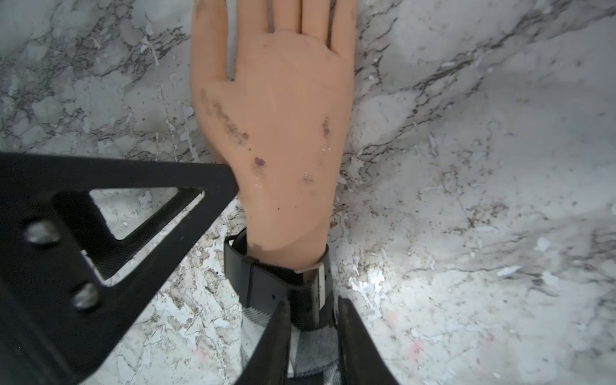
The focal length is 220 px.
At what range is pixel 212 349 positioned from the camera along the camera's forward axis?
0.603 feet

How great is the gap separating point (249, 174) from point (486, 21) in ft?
0.479

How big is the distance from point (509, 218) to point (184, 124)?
0.735ft

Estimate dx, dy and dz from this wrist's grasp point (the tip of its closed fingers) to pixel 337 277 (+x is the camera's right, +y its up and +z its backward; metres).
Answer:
(0.019, -0.005, -0.055)

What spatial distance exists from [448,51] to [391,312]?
15.2 cm

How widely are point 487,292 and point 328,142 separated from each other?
0.127m

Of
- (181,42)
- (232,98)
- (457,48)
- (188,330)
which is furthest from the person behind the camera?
(188,330)

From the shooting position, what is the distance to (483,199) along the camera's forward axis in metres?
0.124

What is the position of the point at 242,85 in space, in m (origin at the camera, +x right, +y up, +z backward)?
(-0.031, 0.046, -0.100)

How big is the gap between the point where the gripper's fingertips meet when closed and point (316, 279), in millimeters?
16

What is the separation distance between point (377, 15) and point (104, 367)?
0.377 meters

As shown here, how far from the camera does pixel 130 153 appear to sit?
7.20 inches

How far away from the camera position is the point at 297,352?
9.9cm

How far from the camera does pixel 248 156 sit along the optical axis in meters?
0.099

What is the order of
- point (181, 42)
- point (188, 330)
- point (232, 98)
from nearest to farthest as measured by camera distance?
point (232, 98)
point (181, 42)
point (188, 330)

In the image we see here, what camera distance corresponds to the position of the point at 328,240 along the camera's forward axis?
5.88 inches

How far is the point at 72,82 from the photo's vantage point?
190 mm

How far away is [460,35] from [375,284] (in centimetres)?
14.6

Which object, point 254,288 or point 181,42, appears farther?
point 181,42

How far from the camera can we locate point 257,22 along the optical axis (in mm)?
109

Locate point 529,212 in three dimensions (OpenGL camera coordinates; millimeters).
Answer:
(122, -11, -120)

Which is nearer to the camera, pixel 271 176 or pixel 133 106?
pixel 271 176

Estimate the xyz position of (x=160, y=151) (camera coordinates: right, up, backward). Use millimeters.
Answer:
(-121, 30, -175)

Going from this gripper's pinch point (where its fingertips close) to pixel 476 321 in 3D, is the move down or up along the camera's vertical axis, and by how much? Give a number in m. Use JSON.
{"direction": "down", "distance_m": 0.024}

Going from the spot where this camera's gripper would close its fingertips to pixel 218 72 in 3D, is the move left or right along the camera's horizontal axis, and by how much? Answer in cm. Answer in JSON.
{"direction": "left", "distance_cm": 4.3}

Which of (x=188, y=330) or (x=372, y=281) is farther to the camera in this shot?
(x=188, y=330)

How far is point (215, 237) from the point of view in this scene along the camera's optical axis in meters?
0.171
